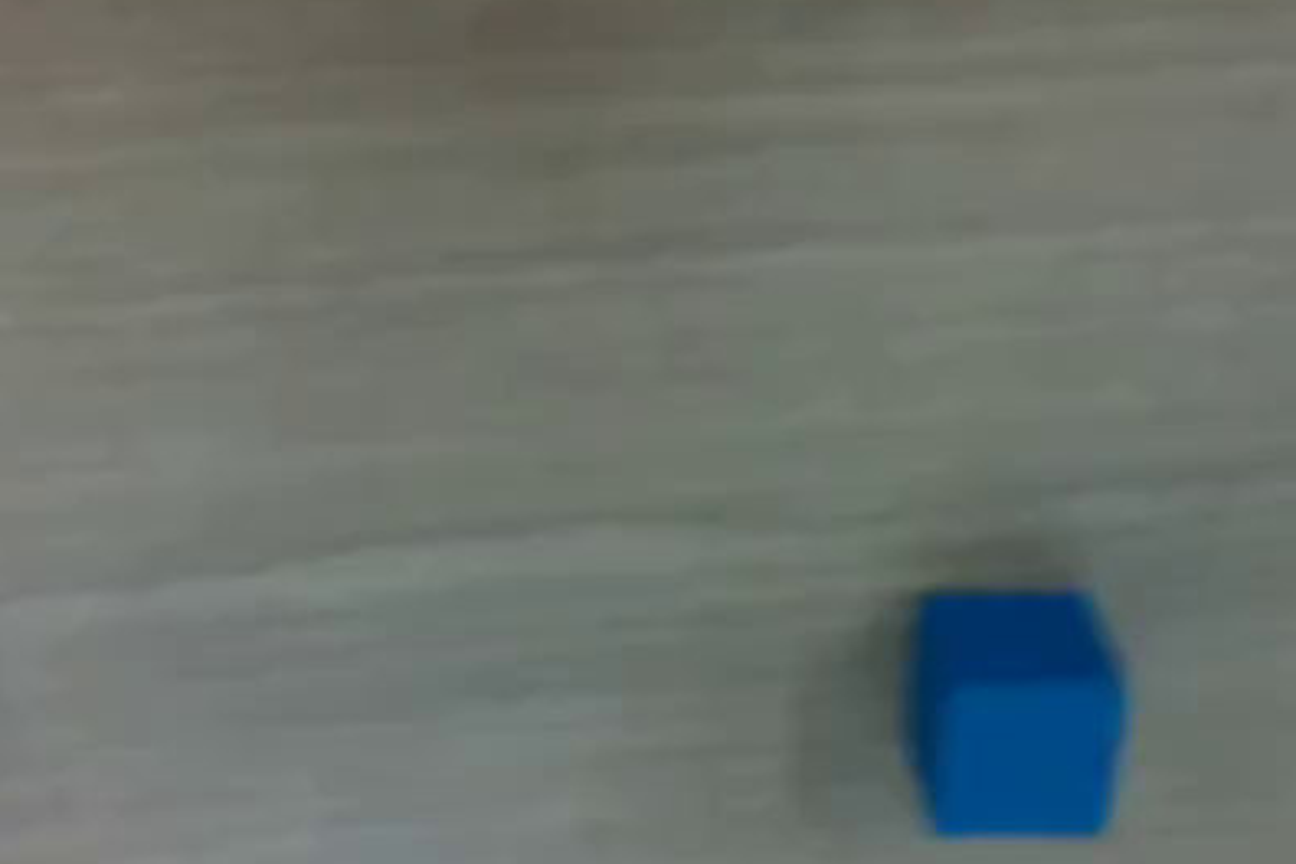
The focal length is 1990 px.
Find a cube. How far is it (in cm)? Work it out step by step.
Location: (1012, 711)
Edge pixels: (1016, 590), (1016, 836)
Size in pixels = 836 - 590 = 246 px
True size ≈ 3.5 cm
Depth = focal length * true size / size in pixels = 1990 * 3.5 / 246 = 28.3 cm
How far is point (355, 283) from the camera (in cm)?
25.9
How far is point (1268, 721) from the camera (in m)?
0.30
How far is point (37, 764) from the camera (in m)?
0.29
